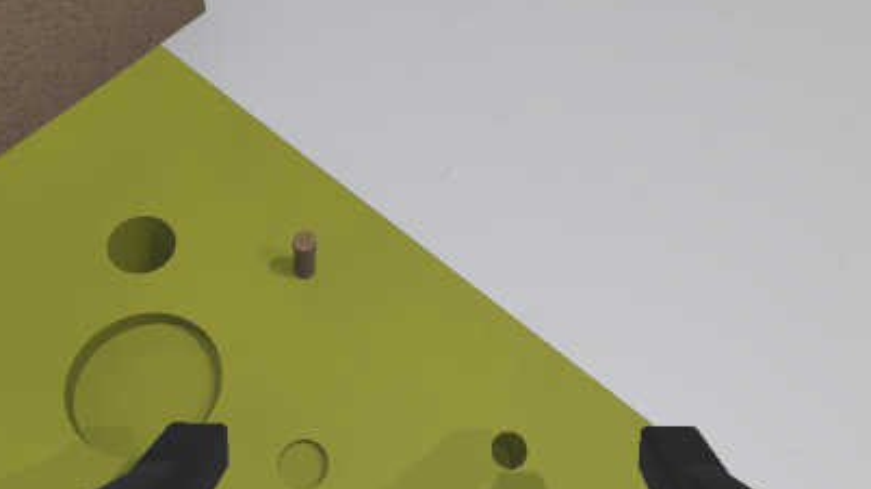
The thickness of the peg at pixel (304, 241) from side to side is 0.5 centimeters.
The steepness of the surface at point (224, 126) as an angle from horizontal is 0°.
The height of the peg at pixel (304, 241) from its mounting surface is 1.5 centimeters.
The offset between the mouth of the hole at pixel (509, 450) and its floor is 1.5 centimeters.
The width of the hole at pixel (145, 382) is 2.9 centimeters.
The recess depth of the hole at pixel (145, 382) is 0.7 centimeters.
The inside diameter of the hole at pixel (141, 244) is 1.4 centimeters.
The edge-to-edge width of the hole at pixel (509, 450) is 0.8 centimeters.
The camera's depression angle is 63°.
